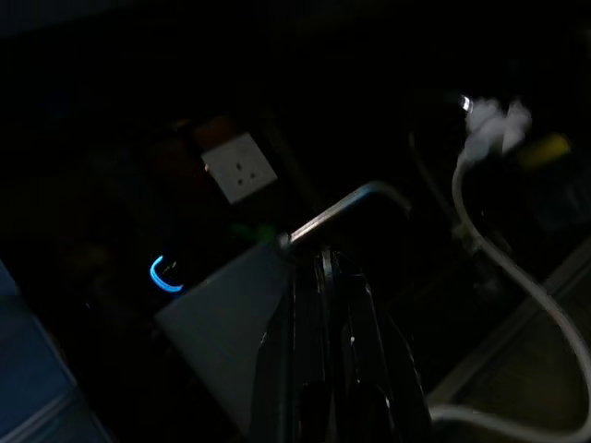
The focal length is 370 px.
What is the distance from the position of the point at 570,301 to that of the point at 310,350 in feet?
1.902

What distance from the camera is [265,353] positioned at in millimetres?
73

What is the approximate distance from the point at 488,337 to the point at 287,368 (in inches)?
20.08

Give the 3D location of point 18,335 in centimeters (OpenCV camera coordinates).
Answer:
(-25.5, 10.3, 33.6)

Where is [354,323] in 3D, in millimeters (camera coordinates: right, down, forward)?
(13, 20, 75)

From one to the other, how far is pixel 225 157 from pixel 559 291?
1.695ft

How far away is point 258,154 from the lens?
0.563 m

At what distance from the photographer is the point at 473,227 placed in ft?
1.604

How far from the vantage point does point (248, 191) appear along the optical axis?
0.547 m

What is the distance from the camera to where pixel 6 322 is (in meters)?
0.331

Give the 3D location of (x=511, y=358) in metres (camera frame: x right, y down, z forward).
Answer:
(0.280, 0.170, 0.457)

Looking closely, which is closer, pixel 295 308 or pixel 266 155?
pixel 295 308

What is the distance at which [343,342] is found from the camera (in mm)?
72

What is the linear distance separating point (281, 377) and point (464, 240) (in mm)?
534

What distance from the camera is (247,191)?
0.546 m

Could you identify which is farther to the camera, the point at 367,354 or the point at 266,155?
the point at 266,155

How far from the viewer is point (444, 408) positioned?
0.378 meters

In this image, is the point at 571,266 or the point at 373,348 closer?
the point at 373,348

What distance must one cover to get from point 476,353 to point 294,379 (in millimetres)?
490

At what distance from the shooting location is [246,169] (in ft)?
1.818
